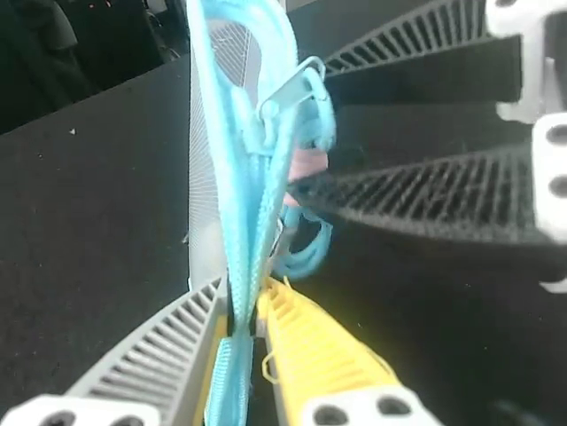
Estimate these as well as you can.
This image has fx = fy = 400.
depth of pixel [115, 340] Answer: 305 millimetres.
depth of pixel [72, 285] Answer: 341 millimetres.
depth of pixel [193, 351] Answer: 93 millimetres.
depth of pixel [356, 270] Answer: 305 millimetres.
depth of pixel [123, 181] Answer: 406 millimetres.
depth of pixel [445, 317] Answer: 274 millimetres.
